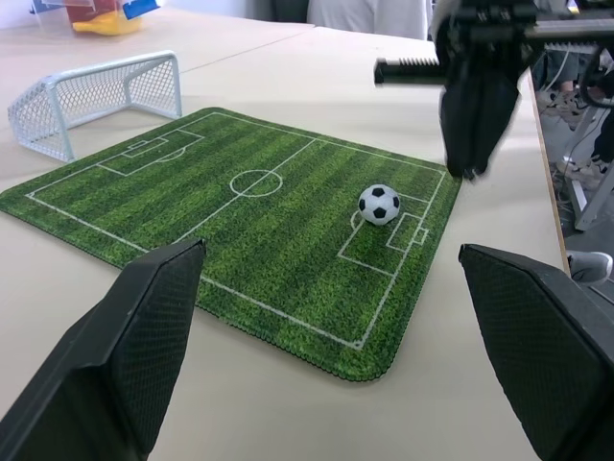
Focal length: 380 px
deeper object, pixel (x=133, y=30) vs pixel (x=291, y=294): Pixel (x=133, y=30).
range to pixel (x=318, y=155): 292 millimetres.
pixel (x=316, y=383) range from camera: 138 millimetres.
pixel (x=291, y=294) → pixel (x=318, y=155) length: 150 millimetres.
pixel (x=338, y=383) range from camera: 137 millimetres.
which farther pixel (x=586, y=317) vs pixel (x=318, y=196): Pixel (x=318, y=196).
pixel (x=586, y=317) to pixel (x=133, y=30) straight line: 761 millimetres.
